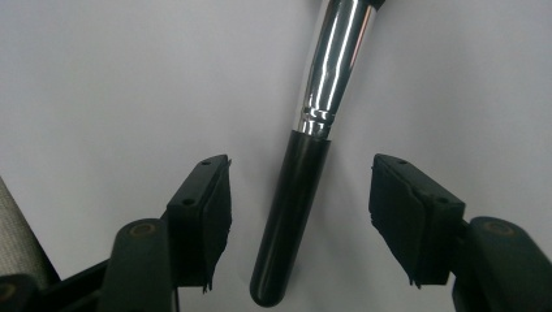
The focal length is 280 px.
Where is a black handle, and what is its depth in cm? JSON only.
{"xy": [307, 147], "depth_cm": 11.0}
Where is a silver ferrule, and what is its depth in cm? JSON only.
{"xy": [348, 16], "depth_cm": 10.0}
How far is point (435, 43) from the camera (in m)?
0.117
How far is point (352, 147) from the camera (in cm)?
12.5
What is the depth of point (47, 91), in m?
0.129
